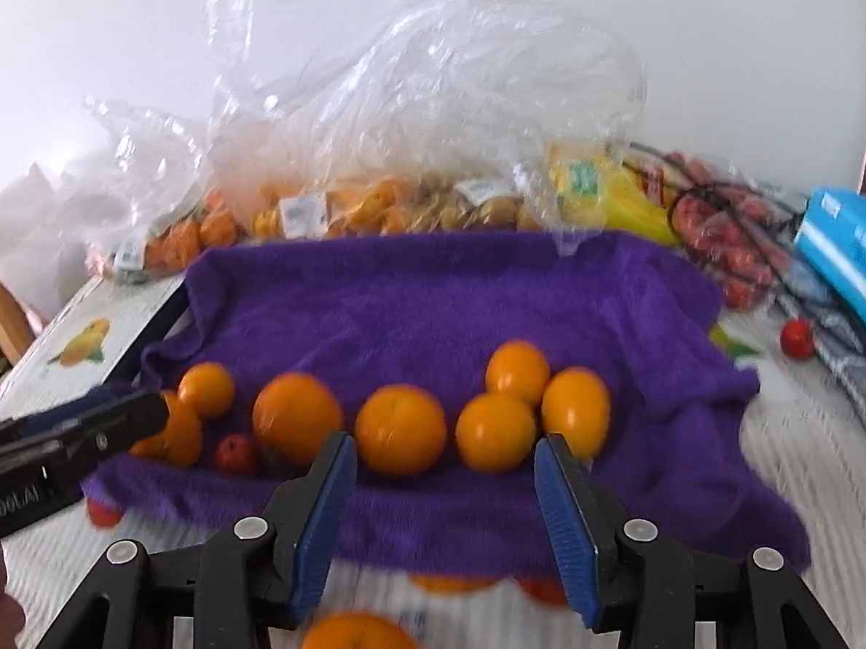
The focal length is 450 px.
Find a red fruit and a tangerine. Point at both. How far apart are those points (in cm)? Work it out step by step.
Red fruit: at (237, 456), depth ~ 18.9 cm
Tangerine: at (402, 433), depth ~ 18.4 cm
Difference in the image plane ~ 8.2 cm
Depth difference = 18.9 - 18.4 = 0.5 cm
Total distance = sqrt(difference in the image plane**2 + depth difference**2) = sqrt(8.2**2 + 0.5**2) = 8.2 cm
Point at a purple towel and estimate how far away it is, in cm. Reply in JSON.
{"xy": [365, 315], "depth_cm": 29.5}
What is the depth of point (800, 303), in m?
0.231
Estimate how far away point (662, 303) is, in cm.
22.5
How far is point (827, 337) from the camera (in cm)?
21.3
